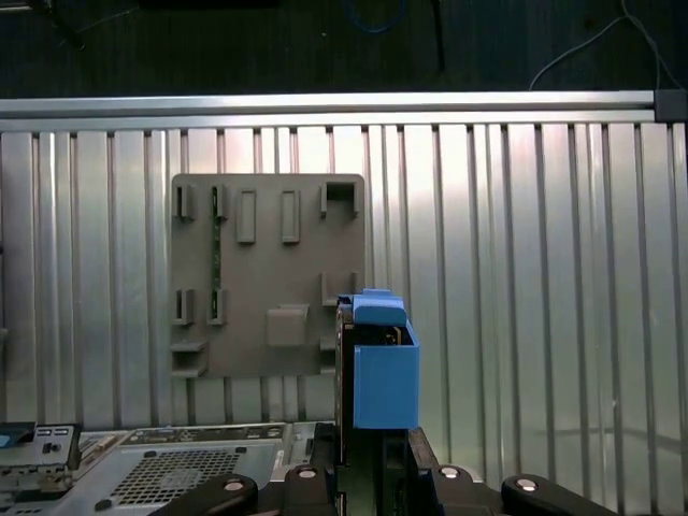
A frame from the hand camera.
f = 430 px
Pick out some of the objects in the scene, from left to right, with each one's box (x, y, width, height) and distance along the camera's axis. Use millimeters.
- gray metal electronic component: [0, 425, 80, 82], 318 mm
- gray metal electronic component: [42, 424, 273, 92], 349 mm
- gray plastic fixture board: [171, 174, 195, 203], 453 mm

